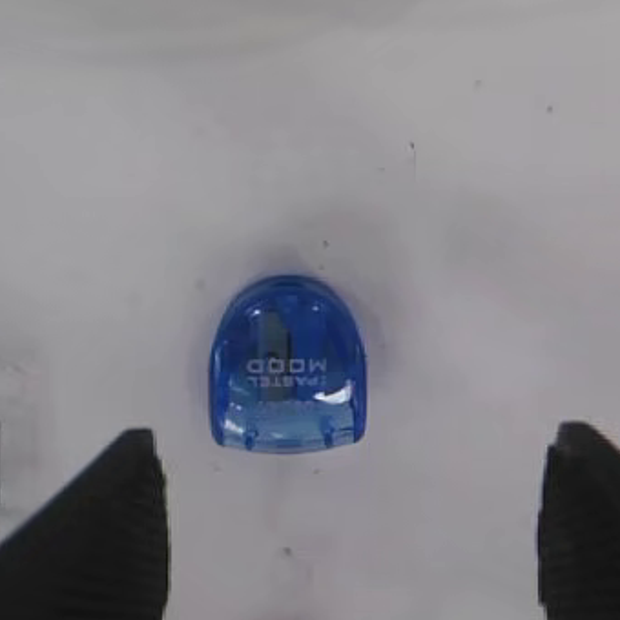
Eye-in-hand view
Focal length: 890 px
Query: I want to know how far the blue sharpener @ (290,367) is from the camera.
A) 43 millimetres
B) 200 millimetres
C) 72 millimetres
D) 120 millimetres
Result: B)
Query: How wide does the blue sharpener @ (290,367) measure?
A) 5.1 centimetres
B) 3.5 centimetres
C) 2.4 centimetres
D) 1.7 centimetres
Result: B)
